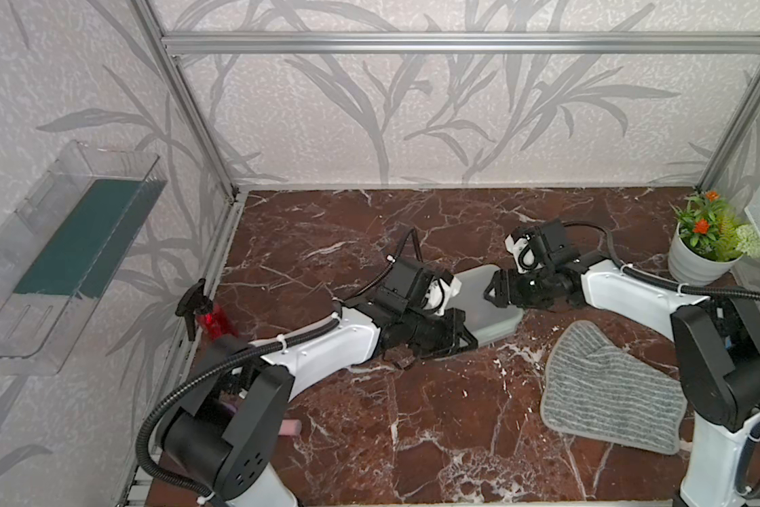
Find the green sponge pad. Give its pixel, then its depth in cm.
(87, 250), 64.1 cm
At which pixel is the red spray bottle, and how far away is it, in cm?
(196, 308), 85.7 cm
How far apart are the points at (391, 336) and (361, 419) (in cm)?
28.7
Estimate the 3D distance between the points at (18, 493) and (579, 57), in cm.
115.2
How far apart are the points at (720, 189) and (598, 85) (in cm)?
43.0
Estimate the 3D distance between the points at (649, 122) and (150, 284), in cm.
110.4
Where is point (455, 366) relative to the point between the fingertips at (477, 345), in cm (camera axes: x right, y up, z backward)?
-3.6, -5.6, -7.5
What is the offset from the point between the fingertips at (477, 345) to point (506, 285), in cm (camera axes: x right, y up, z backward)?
5.1, 10.3, -0.3
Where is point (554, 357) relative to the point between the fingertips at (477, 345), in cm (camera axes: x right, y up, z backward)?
15.1, -4.1, -8.1
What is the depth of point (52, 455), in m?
0.72
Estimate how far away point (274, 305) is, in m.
1.03
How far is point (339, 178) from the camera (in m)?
1.25
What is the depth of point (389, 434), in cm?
85.7
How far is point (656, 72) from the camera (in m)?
1.04
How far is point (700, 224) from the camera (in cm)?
95.1
